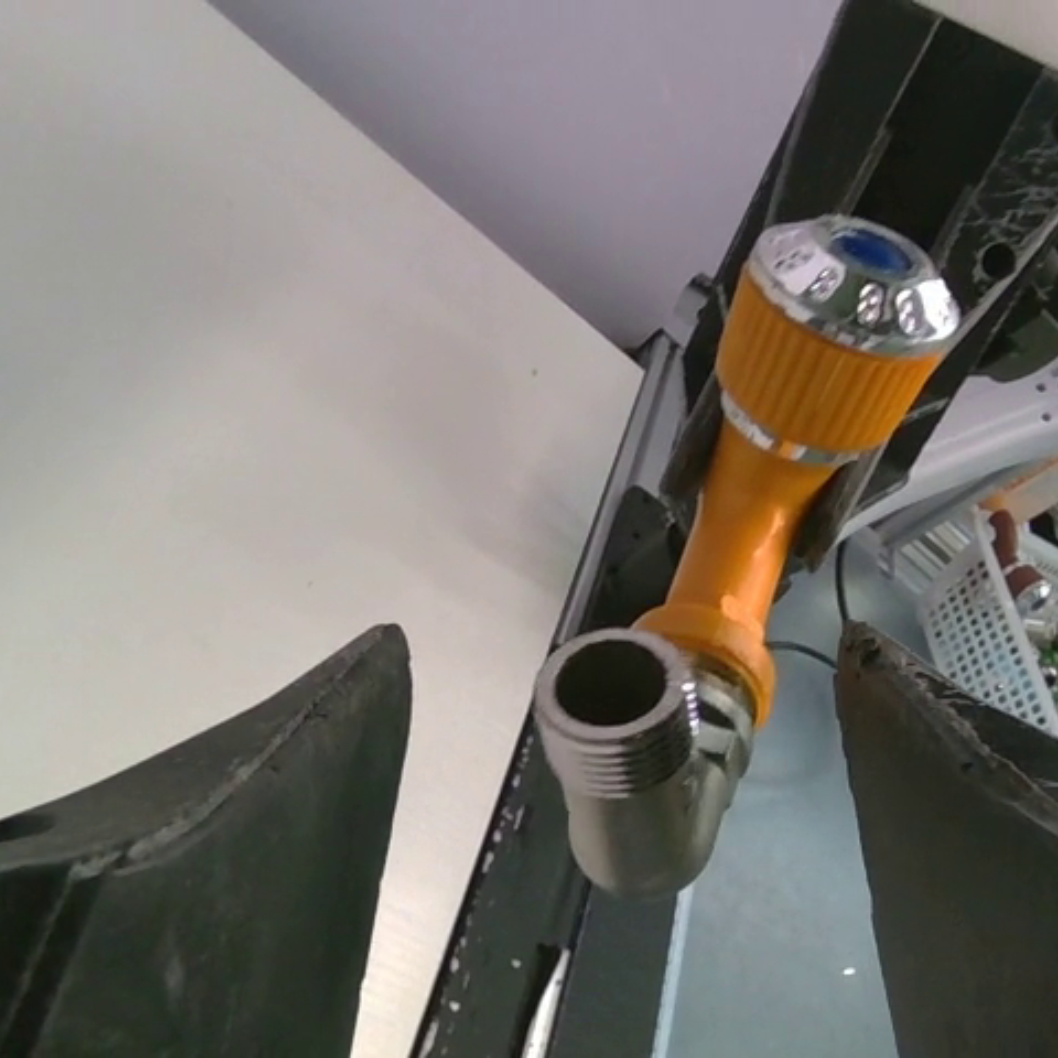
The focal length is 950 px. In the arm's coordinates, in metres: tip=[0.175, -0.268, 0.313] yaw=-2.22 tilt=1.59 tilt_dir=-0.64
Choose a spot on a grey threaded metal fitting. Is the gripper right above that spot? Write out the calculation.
Grey threaded metal fitting: pixel (640, 752)
Spot straight below the gripper: (85, 1031)
Offset right in the picture: about -0.007 m (as if seen from straight overhead; perspective puts the point's pixel right of the landing spot)
Offset up in the picture: about -0.025 m (as if seen from straight overhead; perspective puts the point's pixel above the landing spot)
Picture right, in the arm's axes = (cos(yaw), sin(yaw)) = (cos(-2.22), sin(-2.22)) = (-0.605, -0.797)
Picture up, in the arm's axes = (-sin(yaw), cos(yaw)) = (0.797, -0.605)
Move = offset right * picture right + offset up * picture up = -0.007 * (-0.605, -0.797) + (-0.025) * (0.797, -0.605) = (-0.016, 0.021) m
New position = tip + move = (0.175, -0.268) + (-0.016, 0.021) = (0.159, -0.247) m
Length of the move = sqrt((-0.016)^2 + 0.021^2) = 0.026 m
Lined up (within 0.02 m)? 0.026 >= 0.02, so no
